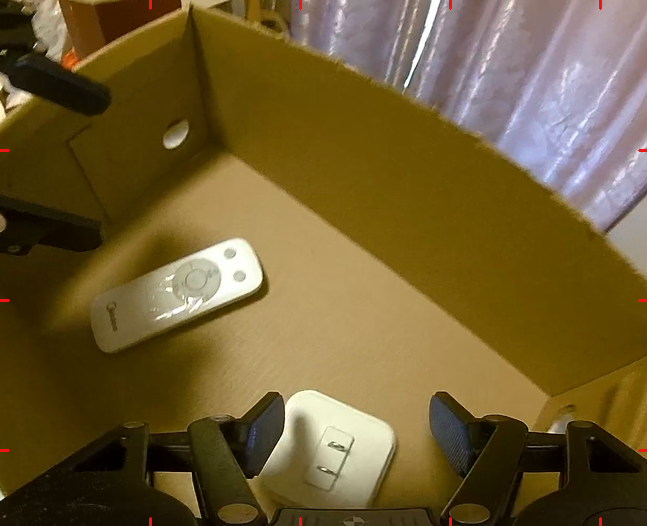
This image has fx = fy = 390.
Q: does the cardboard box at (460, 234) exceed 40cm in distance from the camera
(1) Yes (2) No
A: 2
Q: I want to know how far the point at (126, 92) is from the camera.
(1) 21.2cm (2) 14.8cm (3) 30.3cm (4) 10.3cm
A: 1
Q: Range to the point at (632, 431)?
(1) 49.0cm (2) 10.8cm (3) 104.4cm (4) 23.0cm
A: 2
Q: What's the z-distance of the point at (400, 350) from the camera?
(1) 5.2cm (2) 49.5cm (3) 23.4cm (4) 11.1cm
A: 3
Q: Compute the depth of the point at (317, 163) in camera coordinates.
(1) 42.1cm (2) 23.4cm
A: 2
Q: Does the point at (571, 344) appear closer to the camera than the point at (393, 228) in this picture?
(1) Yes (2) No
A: 1
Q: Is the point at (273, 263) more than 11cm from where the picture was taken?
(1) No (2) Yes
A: 2
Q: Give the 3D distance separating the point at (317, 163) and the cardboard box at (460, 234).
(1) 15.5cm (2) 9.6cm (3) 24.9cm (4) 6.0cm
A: 2
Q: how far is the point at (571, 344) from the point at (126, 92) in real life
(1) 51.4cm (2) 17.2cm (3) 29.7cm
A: 3
